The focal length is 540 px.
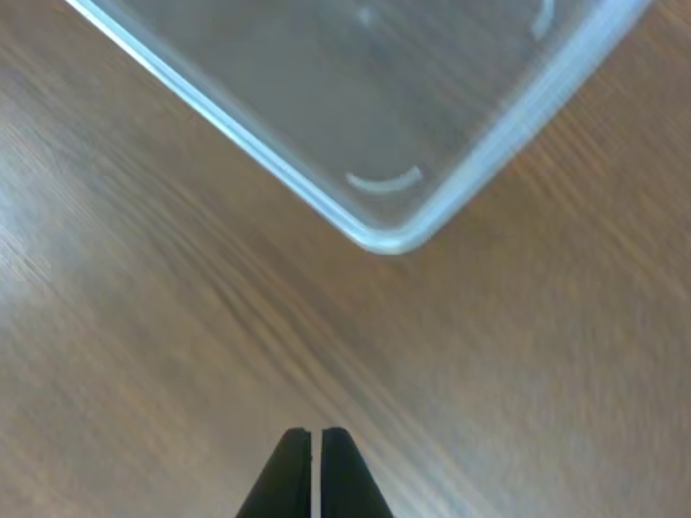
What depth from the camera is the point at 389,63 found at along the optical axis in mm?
292

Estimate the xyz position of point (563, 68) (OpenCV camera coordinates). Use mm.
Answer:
(113, -99, 285)

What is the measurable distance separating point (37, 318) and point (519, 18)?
0.323 m

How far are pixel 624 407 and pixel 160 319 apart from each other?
25.7 cm

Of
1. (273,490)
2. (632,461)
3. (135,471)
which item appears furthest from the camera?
(135,471)

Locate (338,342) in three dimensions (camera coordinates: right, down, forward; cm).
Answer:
(-0.5, 4.6, 29.7)

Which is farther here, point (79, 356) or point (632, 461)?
point (79, 356)

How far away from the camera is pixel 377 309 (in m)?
0.295

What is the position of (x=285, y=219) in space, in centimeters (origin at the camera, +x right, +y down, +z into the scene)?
(-3.4, -2.2, 29.8)

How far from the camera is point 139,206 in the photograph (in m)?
0.304

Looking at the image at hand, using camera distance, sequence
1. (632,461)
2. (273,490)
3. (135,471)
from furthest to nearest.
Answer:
(135,471) → (632,461) → (273,490)

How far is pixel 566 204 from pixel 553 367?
0.086 m

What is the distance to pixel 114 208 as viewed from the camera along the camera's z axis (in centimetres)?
30.5

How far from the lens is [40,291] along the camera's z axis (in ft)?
1.018

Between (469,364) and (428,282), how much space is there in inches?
1.94

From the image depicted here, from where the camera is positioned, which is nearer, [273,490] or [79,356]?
[273,490]

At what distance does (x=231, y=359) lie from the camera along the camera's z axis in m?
0.302

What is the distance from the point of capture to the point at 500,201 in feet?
0.948

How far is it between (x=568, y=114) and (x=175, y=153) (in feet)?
0.705

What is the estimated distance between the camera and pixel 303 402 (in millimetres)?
300

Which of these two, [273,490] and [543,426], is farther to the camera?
[543,426]

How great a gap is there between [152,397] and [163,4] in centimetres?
22.9

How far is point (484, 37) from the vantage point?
0.943 ft
